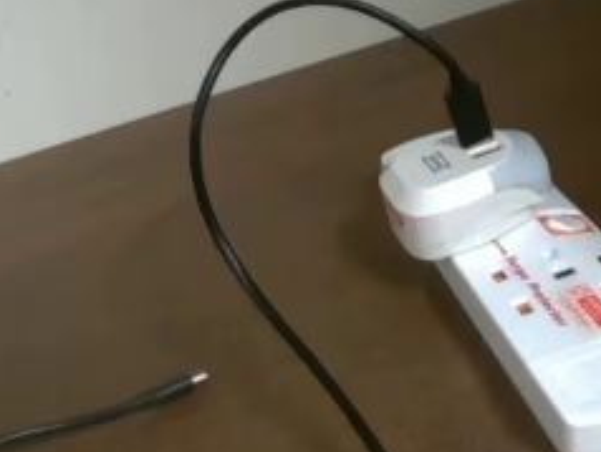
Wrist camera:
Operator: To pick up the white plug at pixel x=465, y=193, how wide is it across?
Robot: It measures about 2.8 inches.
